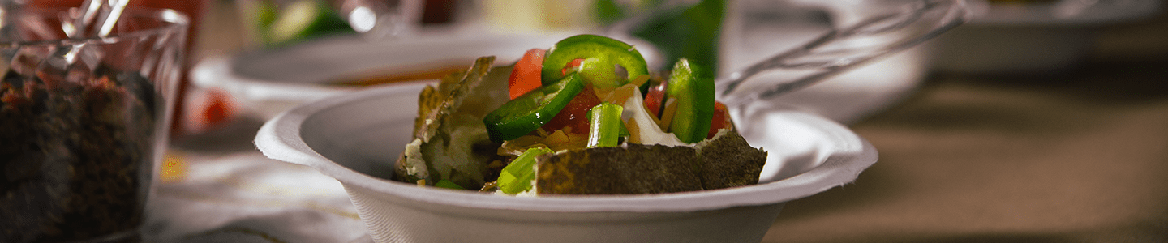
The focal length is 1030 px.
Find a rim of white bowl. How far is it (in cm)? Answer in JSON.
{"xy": [689, 201], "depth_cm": 23.4}
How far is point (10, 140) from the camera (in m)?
0.320
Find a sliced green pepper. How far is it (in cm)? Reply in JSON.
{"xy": [594, 60], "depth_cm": 29.9}
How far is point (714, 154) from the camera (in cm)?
27.6
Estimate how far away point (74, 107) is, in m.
0.331
